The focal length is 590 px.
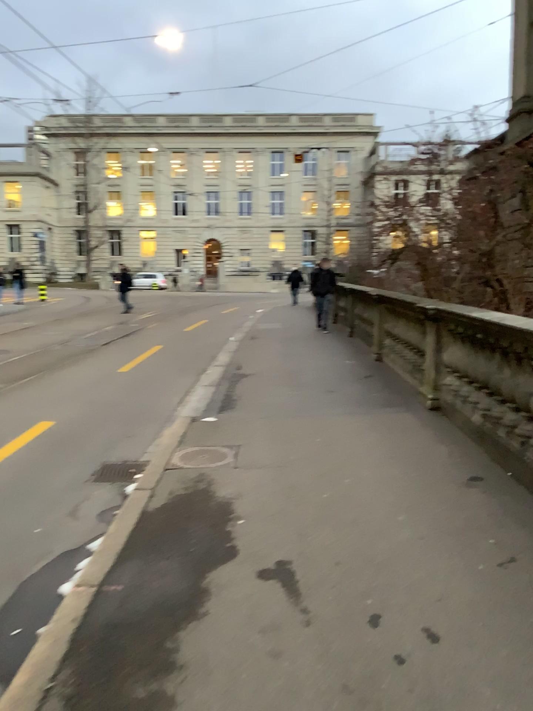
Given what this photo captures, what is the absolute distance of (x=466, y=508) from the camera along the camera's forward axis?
3580mm

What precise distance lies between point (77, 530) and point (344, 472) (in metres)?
1.86

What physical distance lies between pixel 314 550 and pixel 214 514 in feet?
2.47

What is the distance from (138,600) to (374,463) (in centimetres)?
223

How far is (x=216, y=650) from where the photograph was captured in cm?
233

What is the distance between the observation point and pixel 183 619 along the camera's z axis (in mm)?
2541

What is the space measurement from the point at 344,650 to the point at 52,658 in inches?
45.3

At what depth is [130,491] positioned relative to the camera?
4.08 m

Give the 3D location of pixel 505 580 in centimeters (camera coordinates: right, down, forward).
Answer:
(113, 109, 276)

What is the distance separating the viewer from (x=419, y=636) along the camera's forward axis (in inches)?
93.5

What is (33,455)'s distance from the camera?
4.92 m

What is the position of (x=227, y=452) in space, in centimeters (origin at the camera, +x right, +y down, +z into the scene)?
(-31, 85, 475)

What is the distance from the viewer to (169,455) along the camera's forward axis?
4.78m

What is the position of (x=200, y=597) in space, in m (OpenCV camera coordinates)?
(-0.30, 1.15, 2.71)

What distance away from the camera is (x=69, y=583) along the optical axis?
9.68ft

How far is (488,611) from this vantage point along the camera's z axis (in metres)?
2.53
